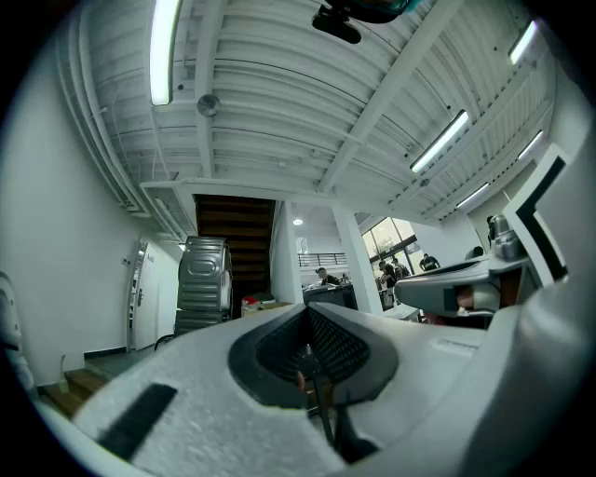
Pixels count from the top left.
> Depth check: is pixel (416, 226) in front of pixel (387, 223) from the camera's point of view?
yes
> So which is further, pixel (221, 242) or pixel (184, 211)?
My answer is pixel (184, 211).
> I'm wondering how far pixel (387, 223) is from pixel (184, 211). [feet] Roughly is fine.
About 22 ft.
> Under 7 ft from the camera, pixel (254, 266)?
no
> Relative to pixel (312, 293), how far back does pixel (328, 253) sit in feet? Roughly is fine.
12 ft.
